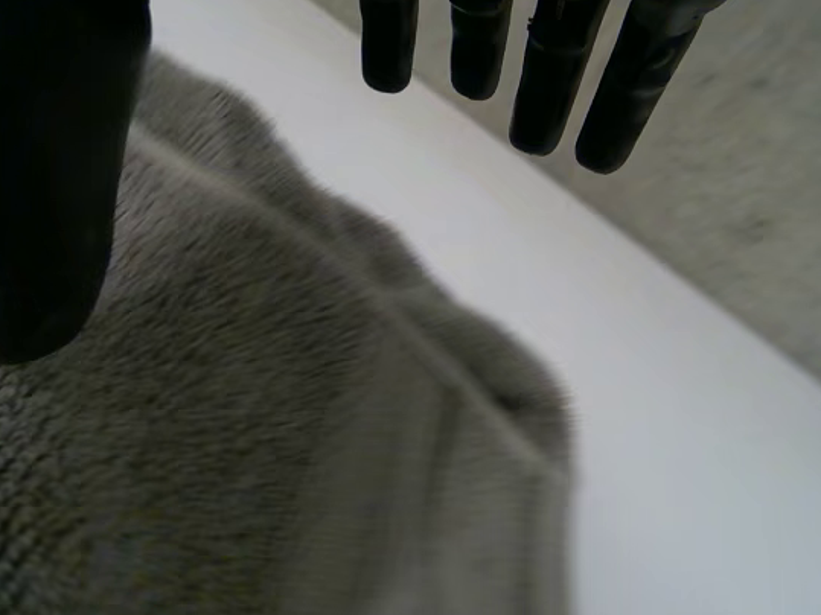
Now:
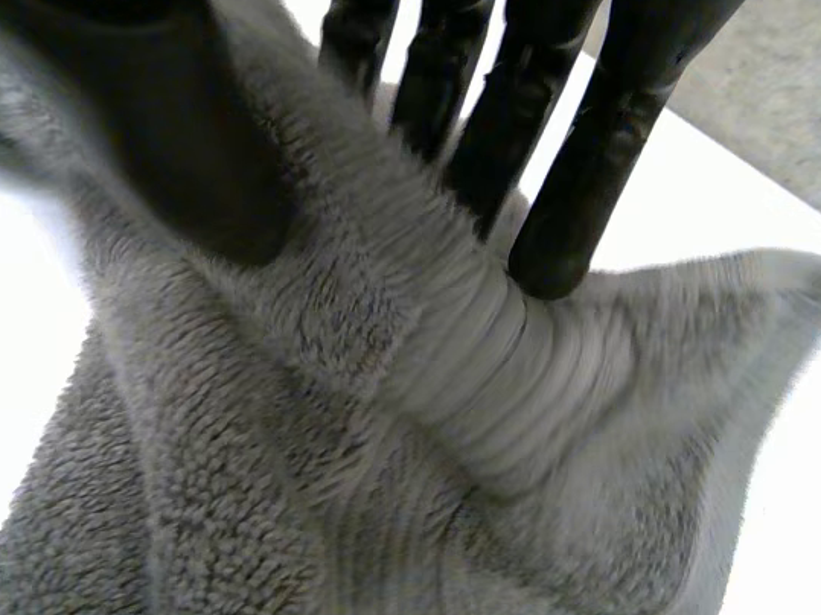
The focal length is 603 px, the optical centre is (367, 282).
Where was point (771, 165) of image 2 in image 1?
[686, 268]
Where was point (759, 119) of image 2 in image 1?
[674, 223]
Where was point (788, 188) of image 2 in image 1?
[702, 290]
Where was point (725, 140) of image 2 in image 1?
[644, 242]
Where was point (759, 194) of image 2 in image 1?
[676, 296]
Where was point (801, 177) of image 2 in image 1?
[715, 281]
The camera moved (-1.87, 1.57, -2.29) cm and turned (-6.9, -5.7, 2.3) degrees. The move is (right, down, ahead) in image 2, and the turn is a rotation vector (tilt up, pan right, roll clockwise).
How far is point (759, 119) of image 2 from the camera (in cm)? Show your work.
Same point in image 1: (674, 223)
Lens distortion: small
Corrected for the turn = (674, 223) rotated by (6.9, 5.7, -2.3) degrees = (757, 128)
Parallax in y = 128 − 119 = 9 px, too small to triangulate
Depth ≈ 54.2 cm
